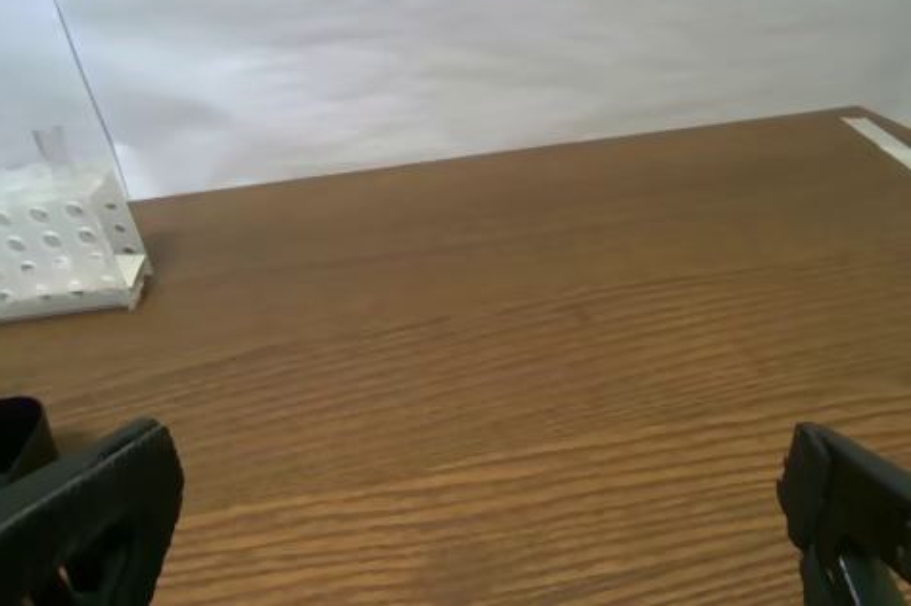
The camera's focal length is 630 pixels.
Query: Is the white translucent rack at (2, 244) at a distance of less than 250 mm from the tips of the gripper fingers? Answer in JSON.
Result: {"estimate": false}
